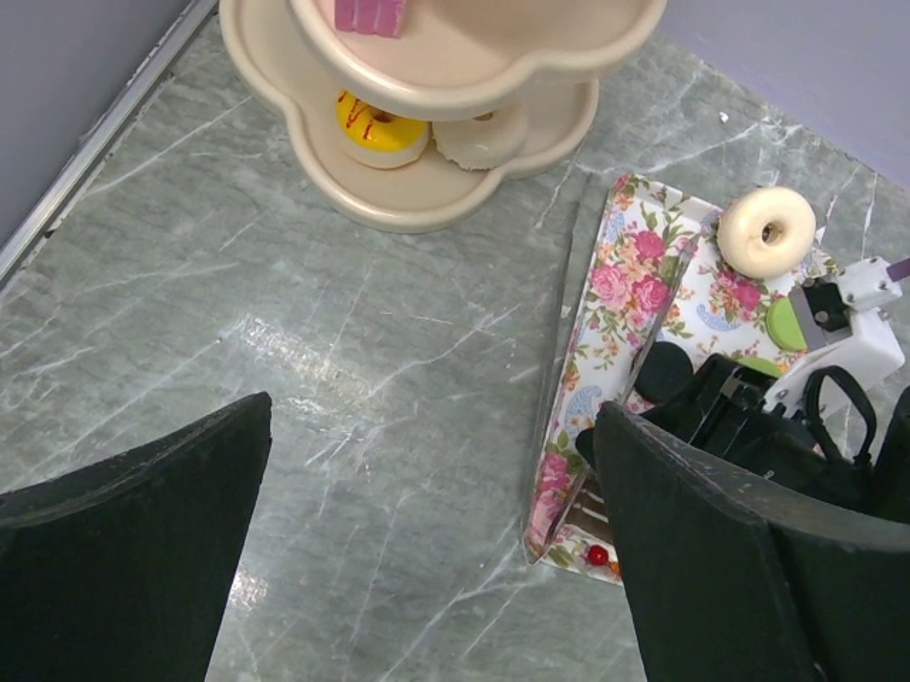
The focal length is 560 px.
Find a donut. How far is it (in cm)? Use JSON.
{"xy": [380, 138], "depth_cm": 37.4}
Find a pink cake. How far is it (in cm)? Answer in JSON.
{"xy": [364, 22], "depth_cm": 26.8}
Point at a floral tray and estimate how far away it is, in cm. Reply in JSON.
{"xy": [718, 309], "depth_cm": 44.0}
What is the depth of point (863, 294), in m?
0.250
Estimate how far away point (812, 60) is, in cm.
45.0
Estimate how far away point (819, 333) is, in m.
0.265
